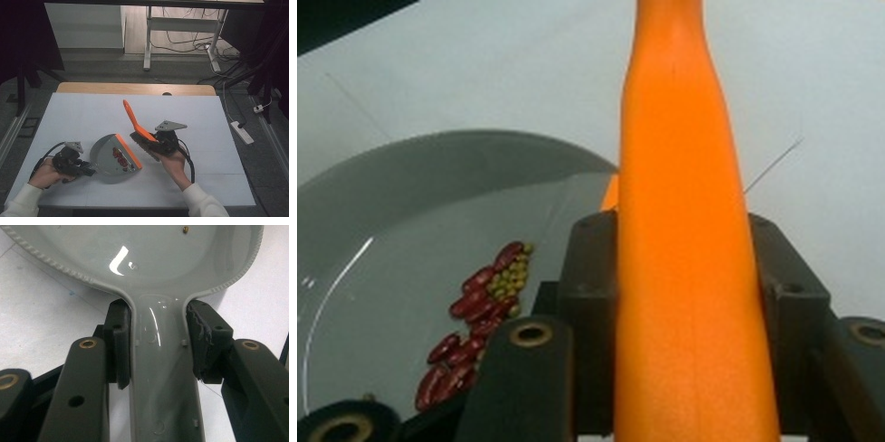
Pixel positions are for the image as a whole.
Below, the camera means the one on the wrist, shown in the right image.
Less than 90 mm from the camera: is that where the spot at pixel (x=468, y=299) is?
no
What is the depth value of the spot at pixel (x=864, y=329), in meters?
0.070
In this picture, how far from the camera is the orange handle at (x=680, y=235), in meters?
0.087
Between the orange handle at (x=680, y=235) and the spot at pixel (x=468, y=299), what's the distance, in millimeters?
157
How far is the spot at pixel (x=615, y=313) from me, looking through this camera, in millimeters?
79
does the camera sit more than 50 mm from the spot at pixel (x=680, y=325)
yes
